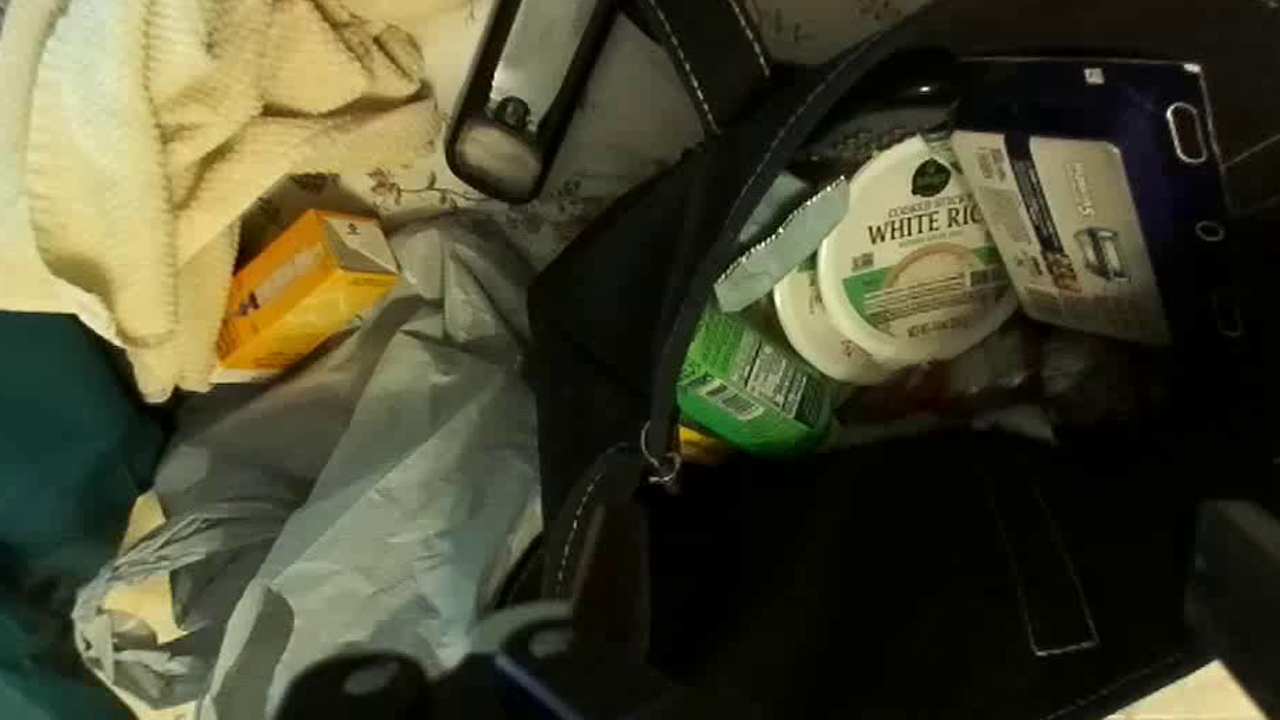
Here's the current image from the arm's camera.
Exceeds 30 mm in width: the yellow box? Answer: Yes.
What's your best estimate of how long the yellow box is? Reply in plain English. Answer: Probably 128 mm.
